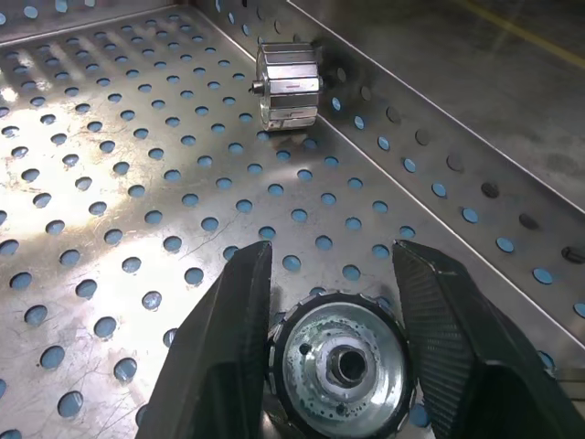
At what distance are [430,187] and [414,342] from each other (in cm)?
8.4

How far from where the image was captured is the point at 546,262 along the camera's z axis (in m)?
0.131

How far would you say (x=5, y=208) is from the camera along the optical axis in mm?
137

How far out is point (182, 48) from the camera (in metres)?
0.209

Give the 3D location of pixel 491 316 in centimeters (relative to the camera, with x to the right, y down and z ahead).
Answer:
(3.8, 1.9, 6.8)

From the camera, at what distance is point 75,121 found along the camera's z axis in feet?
0.549

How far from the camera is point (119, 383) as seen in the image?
0.106m

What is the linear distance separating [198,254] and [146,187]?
4.0 cm

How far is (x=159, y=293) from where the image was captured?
0.404ft

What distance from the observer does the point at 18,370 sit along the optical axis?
10.5 cm

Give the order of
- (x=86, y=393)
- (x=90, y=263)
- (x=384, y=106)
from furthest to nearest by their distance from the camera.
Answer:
(x=384, y=106), (x=90, y=263), (x=86, y=393)

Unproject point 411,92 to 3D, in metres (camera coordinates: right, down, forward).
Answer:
(0.048, -0.051, 0.144)

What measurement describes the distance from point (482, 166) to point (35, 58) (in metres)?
0.227

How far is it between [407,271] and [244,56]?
0.169m

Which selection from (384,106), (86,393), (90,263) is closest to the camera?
(86,393)

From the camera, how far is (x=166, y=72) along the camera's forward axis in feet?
0.636

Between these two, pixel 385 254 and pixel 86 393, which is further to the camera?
pixel 385 254

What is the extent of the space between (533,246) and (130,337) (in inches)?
5.71

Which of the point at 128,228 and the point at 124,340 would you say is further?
the point at 128,228

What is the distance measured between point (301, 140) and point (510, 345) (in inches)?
5.25

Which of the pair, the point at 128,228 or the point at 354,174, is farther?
the point at 354,174

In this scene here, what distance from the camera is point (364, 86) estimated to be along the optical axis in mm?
159

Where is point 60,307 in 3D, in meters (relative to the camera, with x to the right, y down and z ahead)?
(-0.077, 0.029, 0.118)
